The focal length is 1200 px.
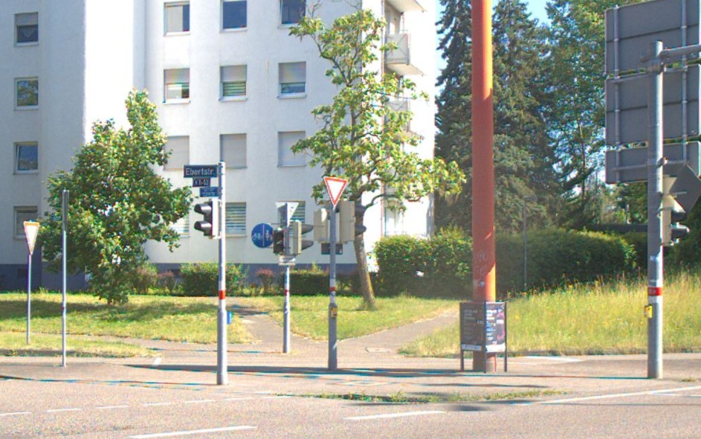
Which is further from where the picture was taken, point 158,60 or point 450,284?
point 158,60

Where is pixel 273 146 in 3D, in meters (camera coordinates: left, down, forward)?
(3.25, -2.90, 50.47)

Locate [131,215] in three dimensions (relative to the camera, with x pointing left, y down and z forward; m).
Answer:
(6.84, -0.11, 37.28)

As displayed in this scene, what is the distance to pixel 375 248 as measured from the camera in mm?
43158

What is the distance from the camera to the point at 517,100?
72.3m

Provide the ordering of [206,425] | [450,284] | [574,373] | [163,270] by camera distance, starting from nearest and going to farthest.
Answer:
[206,425] < [574,373] < [450,284] < [163,270]

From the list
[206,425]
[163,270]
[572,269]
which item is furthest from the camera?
[163,270]

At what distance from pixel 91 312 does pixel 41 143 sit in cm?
1714

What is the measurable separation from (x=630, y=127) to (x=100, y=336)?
18.1 m

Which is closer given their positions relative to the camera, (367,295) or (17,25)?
(367,295)

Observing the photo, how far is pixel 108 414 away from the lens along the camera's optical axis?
48.8 ft

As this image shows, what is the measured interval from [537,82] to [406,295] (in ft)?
123

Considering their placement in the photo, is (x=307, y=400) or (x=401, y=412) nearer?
(x=401, y=412)

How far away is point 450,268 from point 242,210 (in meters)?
11.6

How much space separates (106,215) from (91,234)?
2821mm

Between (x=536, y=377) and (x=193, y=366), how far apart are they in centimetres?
708

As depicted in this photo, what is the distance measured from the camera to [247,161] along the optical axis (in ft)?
166

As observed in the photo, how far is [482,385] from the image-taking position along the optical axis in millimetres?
19694

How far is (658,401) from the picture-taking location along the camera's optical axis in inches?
664

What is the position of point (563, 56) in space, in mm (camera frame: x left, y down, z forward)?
(-13460, -9788, 77072)

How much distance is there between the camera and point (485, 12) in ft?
75.6

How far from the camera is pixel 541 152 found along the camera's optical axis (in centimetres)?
7235

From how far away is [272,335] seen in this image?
33599 mm
